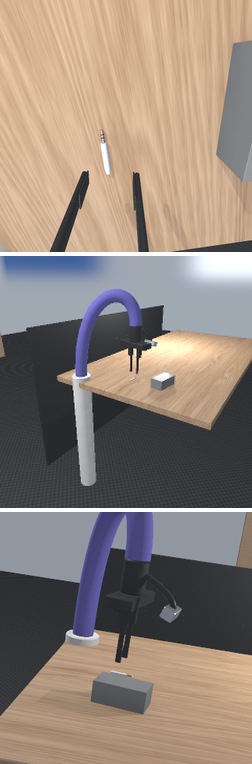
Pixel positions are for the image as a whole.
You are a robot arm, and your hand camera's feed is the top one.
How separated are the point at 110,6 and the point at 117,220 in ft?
0.750

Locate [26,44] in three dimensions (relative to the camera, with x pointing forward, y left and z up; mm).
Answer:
(143, 83, 69)

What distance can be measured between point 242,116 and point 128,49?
10.8 cm

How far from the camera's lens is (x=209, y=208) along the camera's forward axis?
0.208m

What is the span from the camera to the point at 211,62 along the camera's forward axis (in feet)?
0.485

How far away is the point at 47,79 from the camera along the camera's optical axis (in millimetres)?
153

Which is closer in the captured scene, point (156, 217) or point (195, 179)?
point (195, 179)

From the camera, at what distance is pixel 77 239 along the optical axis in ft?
0.746

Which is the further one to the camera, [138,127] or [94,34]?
[138,127]

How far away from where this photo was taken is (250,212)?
0.210 metres

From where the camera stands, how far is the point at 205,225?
8.57 inches

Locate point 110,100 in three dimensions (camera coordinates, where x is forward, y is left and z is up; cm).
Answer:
(16.0, 1.4, 2.4)

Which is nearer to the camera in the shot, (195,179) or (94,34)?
(94,34)

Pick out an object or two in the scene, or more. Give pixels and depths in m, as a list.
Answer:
- plug (105, 153): 0.173 m

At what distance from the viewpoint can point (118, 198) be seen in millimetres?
202

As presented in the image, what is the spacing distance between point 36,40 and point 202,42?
139mm

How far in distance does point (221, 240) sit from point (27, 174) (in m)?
0.261

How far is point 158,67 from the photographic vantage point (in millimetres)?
149
